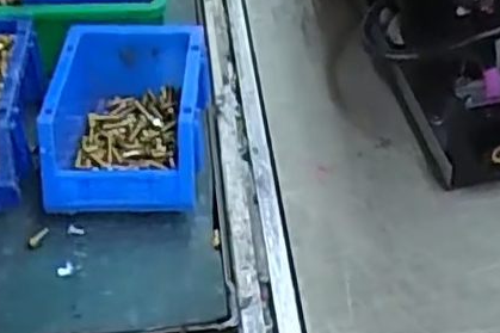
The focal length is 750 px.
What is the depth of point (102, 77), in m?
0.550
